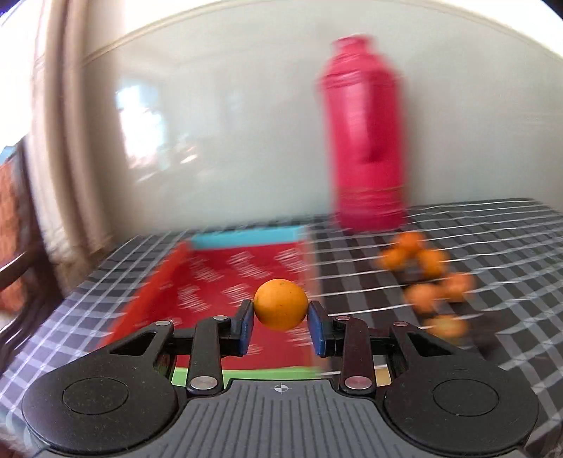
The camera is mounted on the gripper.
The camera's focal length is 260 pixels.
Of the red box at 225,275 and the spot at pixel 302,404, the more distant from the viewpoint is the red box at 225,275.
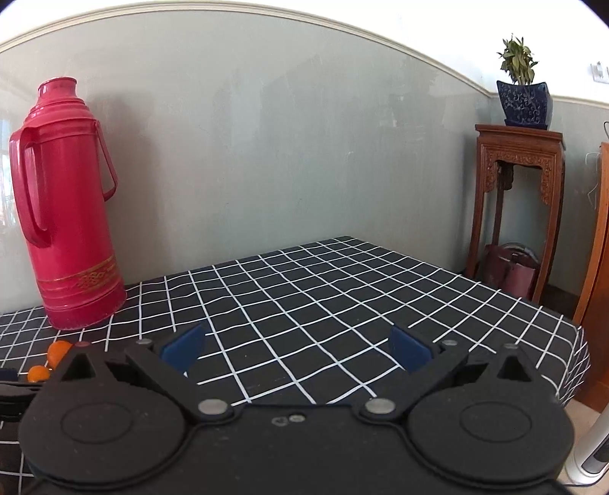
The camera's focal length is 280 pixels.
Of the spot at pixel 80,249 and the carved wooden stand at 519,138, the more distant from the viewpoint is the carved wooden stand at 519,138.
